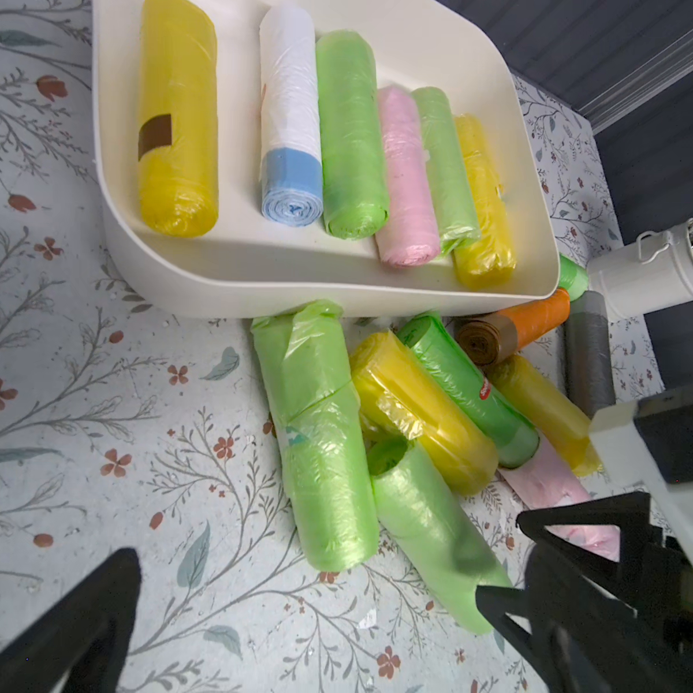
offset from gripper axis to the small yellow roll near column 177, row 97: 8.5 centimeters to the left, 10.7 centimeters up
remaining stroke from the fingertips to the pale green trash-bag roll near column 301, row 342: 14.9 centimeters
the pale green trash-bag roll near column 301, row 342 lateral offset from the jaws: 1.7 centimeters to the left
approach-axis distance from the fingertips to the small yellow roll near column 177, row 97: 19.3 centimeters
